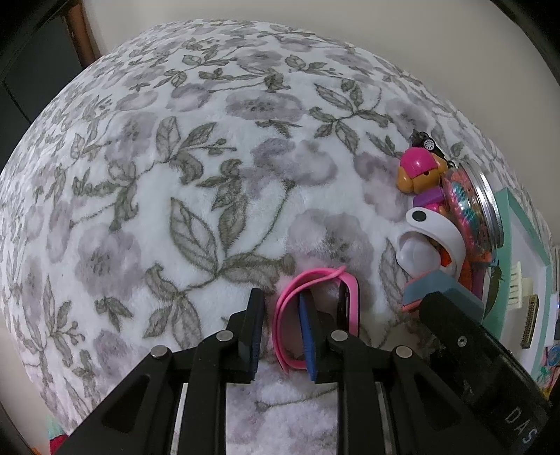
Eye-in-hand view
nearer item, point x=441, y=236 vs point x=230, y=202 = Point x=441, y=236.
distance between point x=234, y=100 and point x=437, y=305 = 231 millimetres.
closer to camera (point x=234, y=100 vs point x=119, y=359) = Point x=119, y=359.
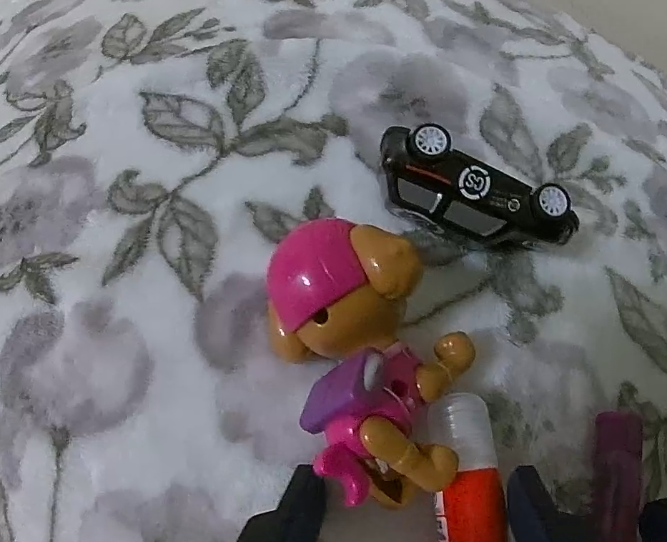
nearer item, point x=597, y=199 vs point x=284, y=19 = Point x=597, y=199.
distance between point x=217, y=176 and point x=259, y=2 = 131 millimetres.
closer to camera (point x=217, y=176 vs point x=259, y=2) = Point x=217, y=176.
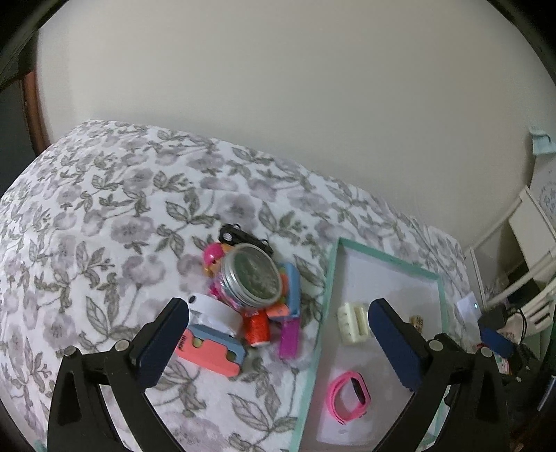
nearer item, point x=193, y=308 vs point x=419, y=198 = Point x=193, y=308.
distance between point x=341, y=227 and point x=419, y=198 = 256 millimetres.
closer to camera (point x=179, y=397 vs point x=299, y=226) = Point x=179, y=397.
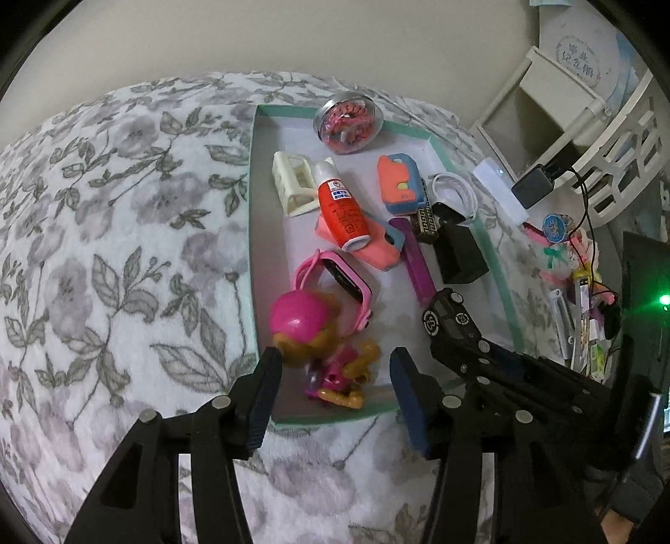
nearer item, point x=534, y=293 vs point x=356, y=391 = Point x=356, y=391.
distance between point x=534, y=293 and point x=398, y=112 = 350 millimetres.
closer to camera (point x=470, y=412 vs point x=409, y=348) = Point x=470, y=412.
